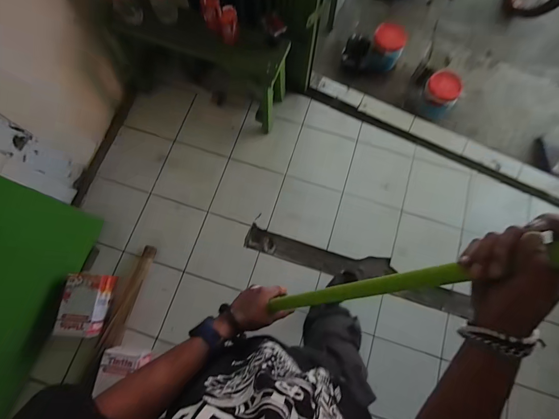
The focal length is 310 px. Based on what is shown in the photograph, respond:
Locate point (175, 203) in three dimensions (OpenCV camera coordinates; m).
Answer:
(-0.495, -0.027, 1.470)

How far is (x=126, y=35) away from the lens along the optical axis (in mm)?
1313

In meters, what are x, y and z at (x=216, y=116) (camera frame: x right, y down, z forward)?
(-0.327, -0.484, 1.598)

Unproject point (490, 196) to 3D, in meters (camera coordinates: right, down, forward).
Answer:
(1.077, -0.067, 1.566)

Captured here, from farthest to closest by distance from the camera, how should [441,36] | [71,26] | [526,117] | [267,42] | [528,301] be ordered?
[441,36] > [526,117] > [71,26] > [267,42] > [528,301]

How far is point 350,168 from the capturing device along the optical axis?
4.982 ft

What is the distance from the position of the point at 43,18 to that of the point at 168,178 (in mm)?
789

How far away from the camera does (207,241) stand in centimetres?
142.9

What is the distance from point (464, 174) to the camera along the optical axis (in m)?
1.578

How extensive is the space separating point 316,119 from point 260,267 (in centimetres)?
81.0

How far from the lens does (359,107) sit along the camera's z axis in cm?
168.3

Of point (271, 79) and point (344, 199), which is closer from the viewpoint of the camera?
point (271, 79)

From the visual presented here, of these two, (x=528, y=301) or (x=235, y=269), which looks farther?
(x=235, y=269)

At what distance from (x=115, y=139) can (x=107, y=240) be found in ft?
1.709

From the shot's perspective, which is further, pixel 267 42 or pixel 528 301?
pixel 267 42

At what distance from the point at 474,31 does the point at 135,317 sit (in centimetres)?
262.1

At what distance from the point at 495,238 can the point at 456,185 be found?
4.826ft

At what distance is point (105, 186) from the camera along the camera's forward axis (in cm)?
153.2

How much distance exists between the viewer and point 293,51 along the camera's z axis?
131.1cm

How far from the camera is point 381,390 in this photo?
1.238 m

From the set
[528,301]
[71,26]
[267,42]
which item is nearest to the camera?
[528,301]

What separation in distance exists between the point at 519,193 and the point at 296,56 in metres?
1.293

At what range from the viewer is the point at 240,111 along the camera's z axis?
1.585 m
